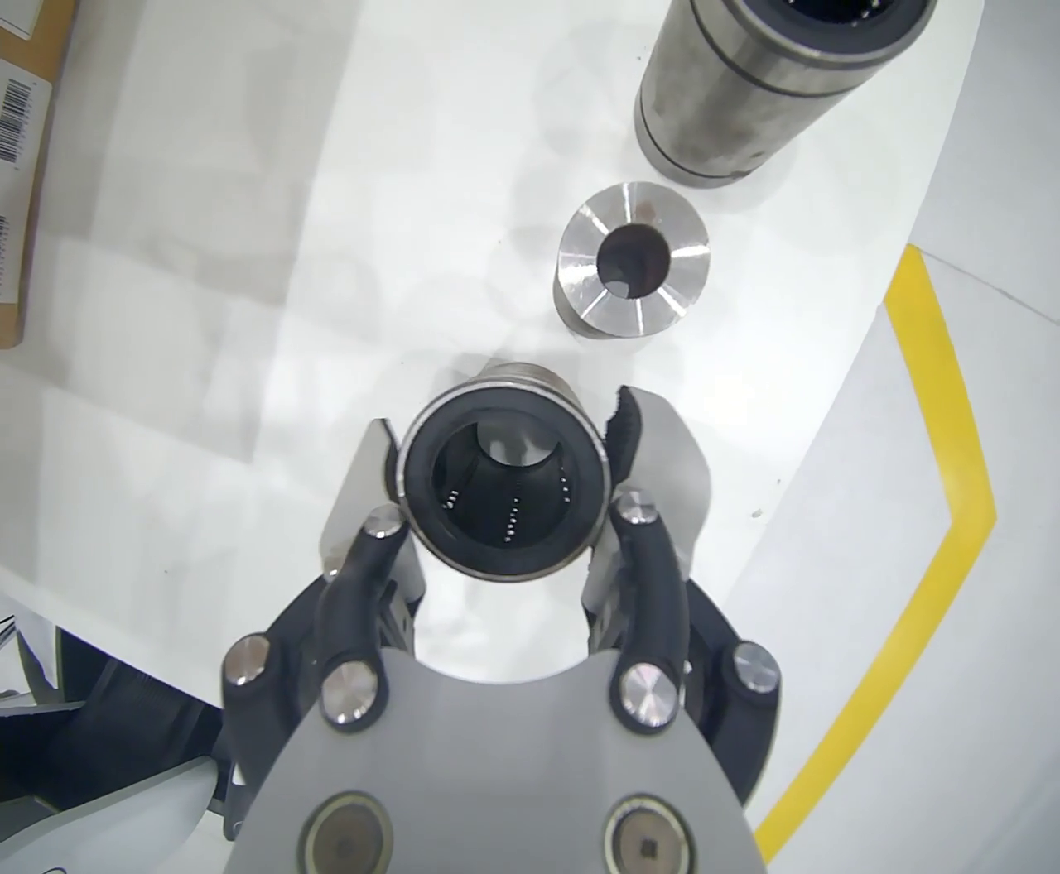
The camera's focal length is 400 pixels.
Query: how wide is the short steel bushing, more than 2.7 centimetres?
Result: Yes.
Query: distance between the short steel bushing at pixel (633, 260) and the tall bearing at pixel (763, 84)?
Result: 4.6 centimetres.
Query: i need the depth for the tall bearing
Result: 7.8 centimetres.
